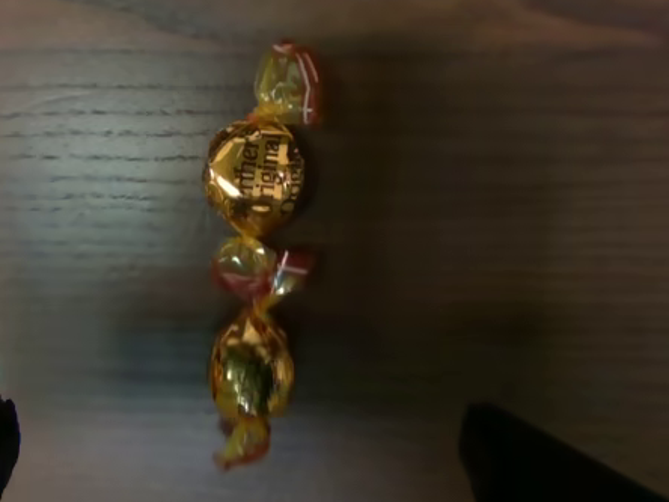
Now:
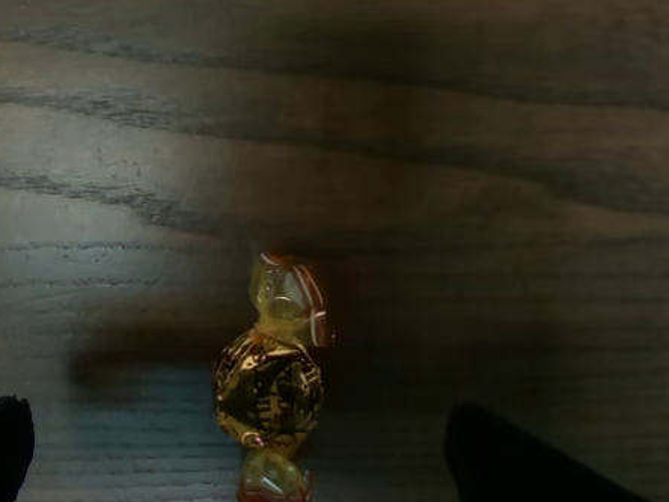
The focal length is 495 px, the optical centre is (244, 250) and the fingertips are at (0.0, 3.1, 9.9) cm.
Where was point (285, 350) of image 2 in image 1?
[276, 131]
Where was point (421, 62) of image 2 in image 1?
out of view
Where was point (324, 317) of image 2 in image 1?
[317, 96]
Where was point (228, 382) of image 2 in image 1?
[220, 148]
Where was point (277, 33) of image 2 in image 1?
out of view
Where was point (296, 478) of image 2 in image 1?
[265, 260]
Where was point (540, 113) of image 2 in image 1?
out of view
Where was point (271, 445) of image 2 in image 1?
[249, 218]
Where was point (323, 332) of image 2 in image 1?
[314, 110]
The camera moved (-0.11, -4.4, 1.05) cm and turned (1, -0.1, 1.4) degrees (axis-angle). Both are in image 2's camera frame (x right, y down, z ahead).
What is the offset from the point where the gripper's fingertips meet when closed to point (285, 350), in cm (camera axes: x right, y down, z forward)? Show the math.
Match in image 1: (276, 131)
Lens distortion: small
Corrected for the turn = (276, 131) rotated by (-1, 0.1, -1.4) degrees = (274, 139)
Shift in y = 139 - 350 = -211 px
Pixels from centre = 139 - 250 = -111 px
Depth = (focal length · move down - pixels from centre · move ahead) / shift = (495 · (-4.4) - (-111) · 1.05) / (-211) = (-2178 - (-116.55)) / (-211) = -2061.45 / (-211) = 9.8 cm
Right of the camera = (x - centre x) · depth / focal length = (285 - 244) · 9.8 / 495 = 0.8 cm
Down from the camera = (y - centre y) · depth / focal length = (350 - 250) · 9.8 / 495 = 2.0 cm
Offset = (right, down, depth) - fingertips = (0.8, 2.0, 9.8) - (0.0, 3.1, 9.9) = (0.8, -1.1, -0.1) cm
Between the fingers? maybe
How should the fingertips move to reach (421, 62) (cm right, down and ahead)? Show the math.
Match in image 1: out of view, so can't triangulate
Depth by eye ≈ 10.0 cm
Right of the camera = (x - centre x) · depth / focal length = (421 - 244) · 10.0 / 495 = 3.6 cm
Down from the camera = (y - centre y) · depth / focal length = (62 - 250) · 10.0 / 495 = -3.8 cm
Offset = (right, down, depth) - fingertips = (3.6, -3.8, 10.0) - (0.0, 3.1, 9.9) = (3.6, -6.9, 0.1) cm
Between the fingers? no
